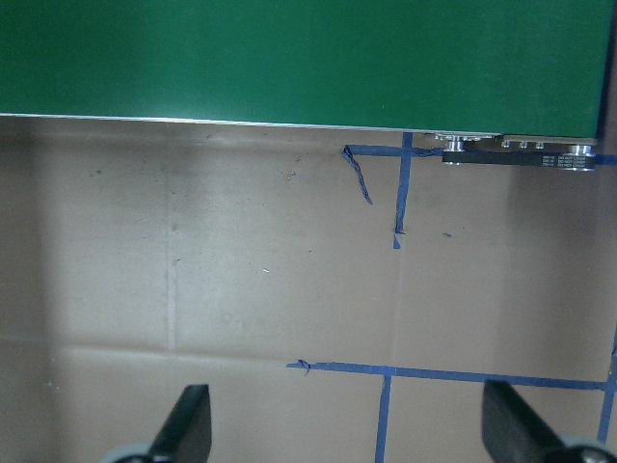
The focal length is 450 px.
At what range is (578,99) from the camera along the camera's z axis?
372 mm

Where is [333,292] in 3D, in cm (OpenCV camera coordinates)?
(2.5, 6.7, 48.8)

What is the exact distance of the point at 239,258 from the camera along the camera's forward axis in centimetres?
49.1

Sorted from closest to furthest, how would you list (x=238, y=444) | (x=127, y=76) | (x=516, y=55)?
(x=516, y=55), (x=127, y=76), (x=238, y=444)

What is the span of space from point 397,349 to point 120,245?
32.8 cm

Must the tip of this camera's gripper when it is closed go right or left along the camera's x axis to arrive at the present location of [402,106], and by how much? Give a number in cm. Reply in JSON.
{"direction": "right", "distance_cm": 6.7}

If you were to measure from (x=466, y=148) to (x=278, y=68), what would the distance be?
0.184 meters

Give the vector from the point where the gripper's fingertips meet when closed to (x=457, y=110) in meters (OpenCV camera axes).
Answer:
(0.113, -0.160, 0.221)

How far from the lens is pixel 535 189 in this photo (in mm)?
452

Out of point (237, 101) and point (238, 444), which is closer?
point (237, 101)

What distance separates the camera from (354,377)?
50.0 cm

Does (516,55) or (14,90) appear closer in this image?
(516,55)

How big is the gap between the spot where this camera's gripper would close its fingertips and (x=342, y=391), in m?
0.365

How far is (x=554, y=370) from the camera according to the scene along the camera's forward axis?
47.9 cm

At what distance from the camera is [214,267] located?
495mm

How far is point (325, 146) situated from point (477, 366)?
28.7 cm

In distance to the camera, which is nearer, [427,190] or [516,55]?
[516,55]

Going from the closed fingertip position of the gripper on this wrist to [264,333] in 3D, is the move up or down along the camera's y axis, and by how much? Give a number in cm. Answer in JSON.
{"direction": "down", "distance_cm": 5.6}

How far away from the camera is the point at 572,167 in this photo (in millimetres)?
378

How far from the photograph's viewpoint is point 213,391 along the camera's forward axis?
517 mm

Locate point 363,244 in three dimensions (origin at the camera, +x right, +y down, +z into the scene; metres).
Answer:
(0.057, 0.014, 0.476)

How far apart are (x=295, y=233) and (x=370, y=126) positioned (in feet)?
0.487

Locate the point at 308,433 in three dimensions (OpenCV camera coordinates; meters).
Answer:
(-0.003, 0.232, 0.515)

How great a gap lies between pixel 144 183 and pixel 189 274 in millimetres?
110

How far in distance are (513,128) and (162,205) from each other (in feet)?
1.167

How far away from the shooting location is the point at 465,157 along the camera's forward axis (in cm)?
40.9

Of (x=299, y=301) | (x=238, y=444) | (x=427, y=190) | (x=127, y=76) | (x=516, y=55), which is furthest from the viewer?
(x=238, y=444)
